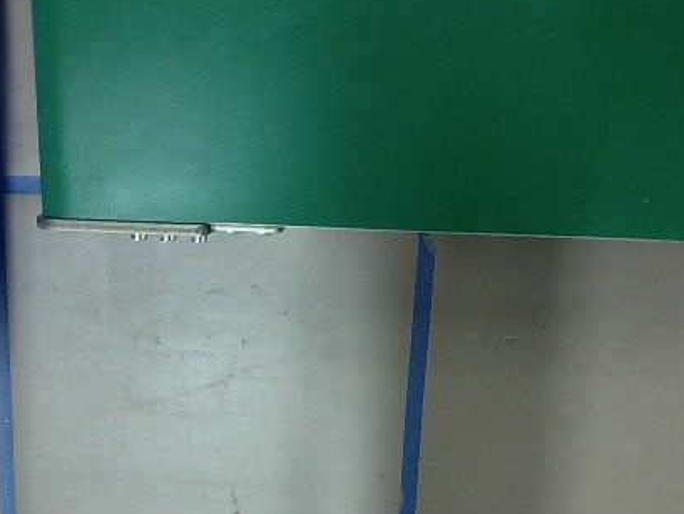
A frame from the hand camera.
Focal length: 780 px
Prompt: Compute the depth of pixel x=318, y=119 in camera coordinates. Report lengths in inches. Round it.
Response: 14 in

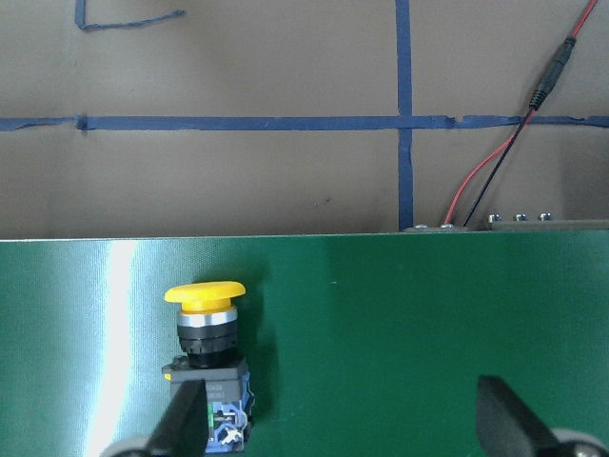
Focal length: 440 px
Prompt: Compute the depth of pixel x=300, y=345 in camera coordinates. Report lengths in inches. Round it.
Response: 9 in

